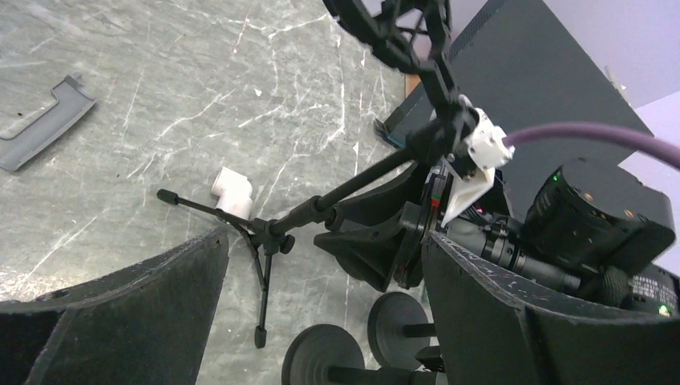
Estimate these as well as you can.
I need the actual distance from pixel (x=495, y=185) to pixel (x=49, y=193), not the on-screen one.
Just about 41.7 centimetres.
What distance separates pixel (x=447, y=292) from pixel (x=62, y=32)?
Roughly 46.6 centimetres in a straight line.
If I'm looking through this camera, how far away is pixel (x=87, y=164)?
34.2 centimetres.
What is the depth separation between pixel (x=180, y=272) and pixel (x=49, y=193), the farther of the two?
21.3 centimetres behind.
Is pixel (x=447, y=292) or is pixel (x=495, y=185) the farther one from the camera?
Pixel (x=495, y=185) is the farther one.
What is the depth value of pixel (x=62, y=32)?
36.8 centimetres from the camera.
